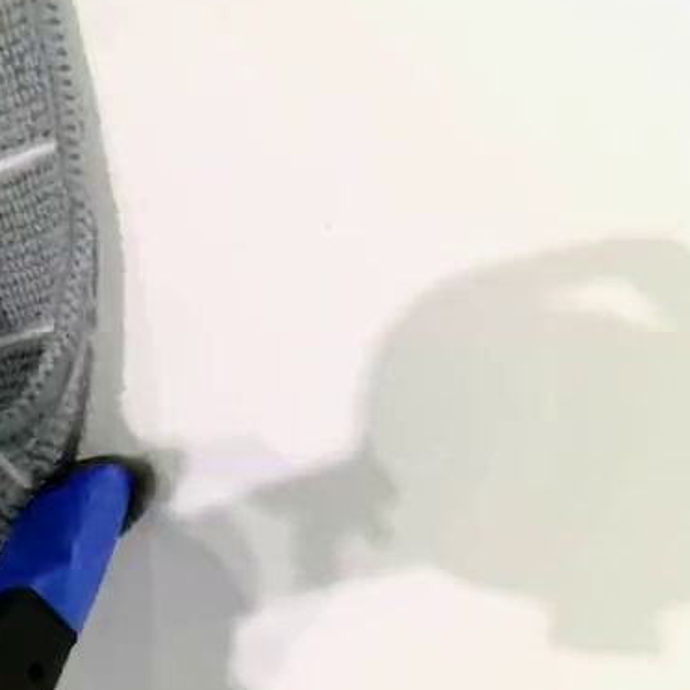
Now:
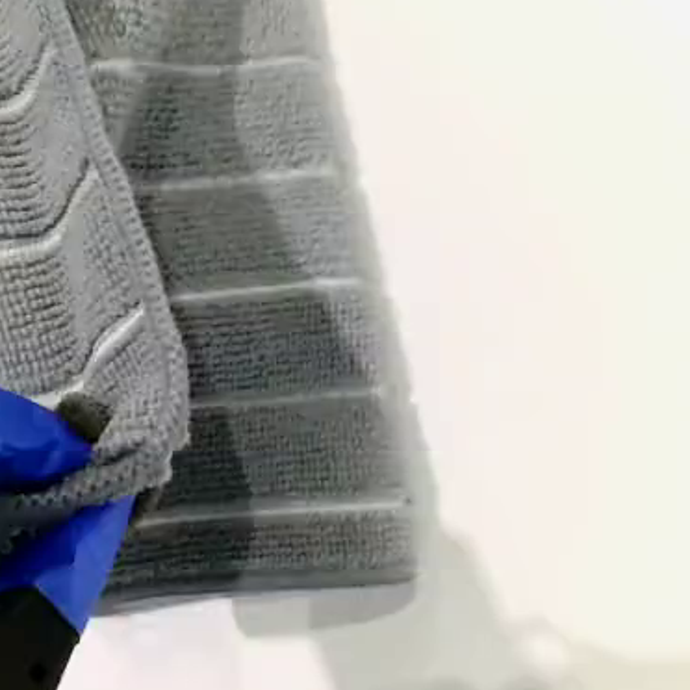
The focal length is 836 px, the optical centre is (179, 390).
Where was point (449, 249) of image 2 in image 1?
out of view
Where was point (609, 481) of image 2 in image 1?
[555, 171]
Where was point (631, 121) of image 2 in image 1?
out of view
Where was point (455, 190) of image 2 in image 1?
out of view
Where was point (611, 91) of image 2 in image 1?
out of view
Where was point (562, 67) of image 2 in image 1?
out of view
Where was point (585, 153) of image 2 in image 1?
out of view
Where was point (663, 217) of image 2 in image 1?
out of view
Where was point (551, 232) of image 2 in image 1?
out of view
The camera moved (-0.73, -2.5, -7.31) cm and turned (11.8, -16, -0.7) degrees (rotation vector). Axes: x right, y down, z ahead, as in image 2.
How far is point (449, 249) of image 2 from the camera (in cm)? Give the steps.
Match in image 1: out of view, so can't triangulate
Depth by eye ≈ 18.2 cm
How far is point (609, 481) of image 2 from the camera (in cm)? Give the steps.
Match in image 1: (555, 171)
Lens distortion: small
Corrected for the turn = (555, 171) rotated by (-11.8, 16, 0.7) degrees = (867, 332)
Disparity in x = 867 − 609 = 258 px
Pixels from centre = 867 − 179 = 688 px
Depth = (focal length × move right − pixels from centre × move ahead) / disparity = (836 × (-0.73) − 688 × (-7.31)) / 258 = (-610.28 − (-5029.28)) / 258 = 4419 / 258 = 17.1 cm
